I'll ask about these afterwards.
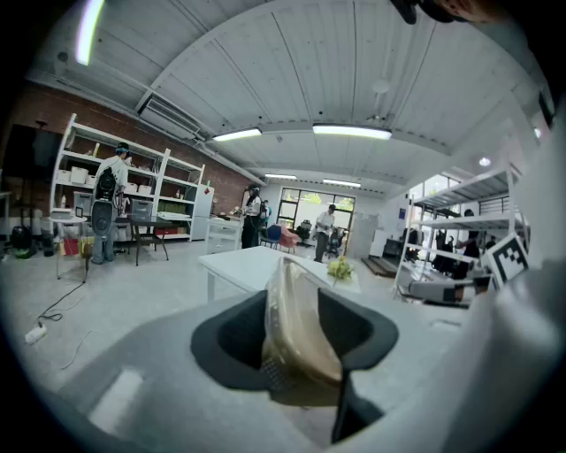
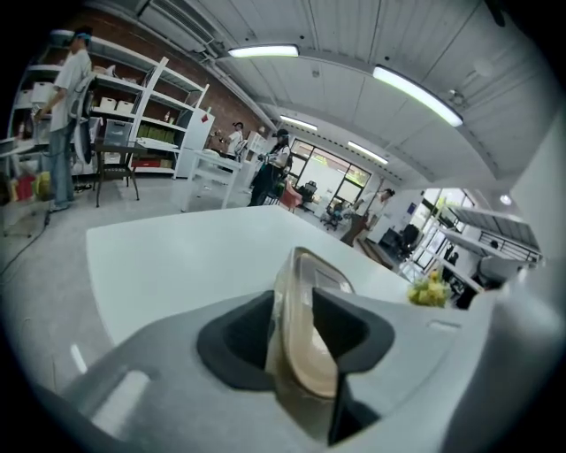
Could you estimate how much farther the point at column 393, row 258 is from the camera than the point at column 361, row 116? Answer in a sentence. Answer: My estimate is 1.42 meters.
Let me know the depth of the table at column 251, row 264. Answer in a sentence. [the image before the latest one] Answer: It's about 0.70 meters away.
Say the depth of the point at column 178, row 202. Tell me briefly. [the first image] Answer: 2.65 meters or so.
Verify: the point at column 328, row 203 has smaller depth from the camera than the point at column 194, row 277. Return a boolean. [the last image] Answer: False
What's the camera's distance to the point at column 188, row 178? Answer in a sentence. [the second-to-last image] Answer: The camera is 2.93 meters from the point at column 188, row 178.
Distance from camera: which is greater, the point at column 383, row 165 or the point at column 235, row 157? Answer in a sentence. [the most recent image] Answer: The point at column 383, row 165 is more distant.
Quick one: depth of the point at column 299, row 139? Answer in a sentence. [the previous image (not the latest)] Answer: It's roughly 2.66 meters from the lens.
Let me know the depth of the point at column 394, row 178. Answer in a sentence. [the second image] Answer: I'd estimate 3.99 meters.
